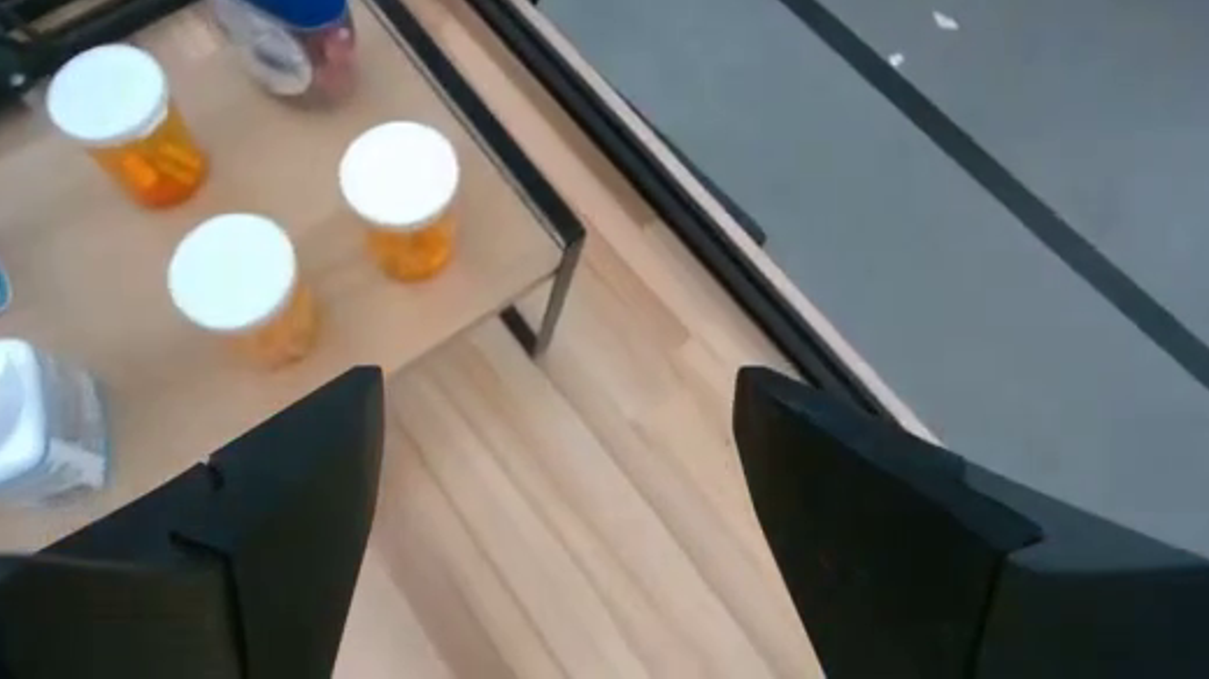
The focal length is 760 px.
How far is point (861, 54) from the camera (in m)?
1.655
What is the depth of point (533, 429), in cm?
46.4
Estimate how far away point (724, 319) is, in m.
0.497
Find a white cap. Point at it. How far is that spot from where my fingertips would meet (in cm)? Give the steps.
Where the fingertips would meet: pixel (568, 395), depth ≈ 10.9 cm
White cap: pixel (401, 170), depth ≈ 29.2 cm
Forward = object depth - fingertip depth = 29.2 - 10.9 = 18.3 cm
Right of the fingertips ≈ -4.7 cm
Down from the fingertips ≈ -5.6 cm
Total distance = √(forward² + right² + down²) = √(18.3² + (-4.7)² + (-5.6)²) = 19.7 cm
